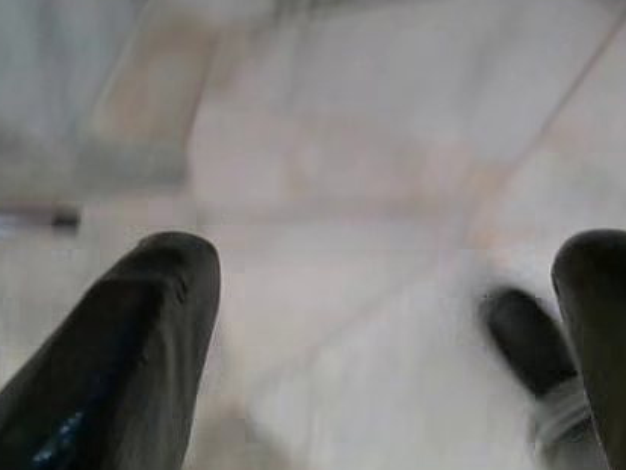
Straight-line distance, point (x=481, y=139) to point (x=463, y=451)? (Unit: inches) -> 13.1 inches
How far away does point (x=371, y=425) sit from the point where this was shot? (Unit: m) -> 0.671 meters
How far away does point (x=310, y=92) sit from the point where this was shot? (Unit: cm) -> 71.6 centimeters
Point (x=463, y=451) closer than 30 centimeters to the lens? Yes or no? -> No
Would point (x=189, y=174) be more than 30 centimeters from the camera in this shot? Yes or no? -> Yes
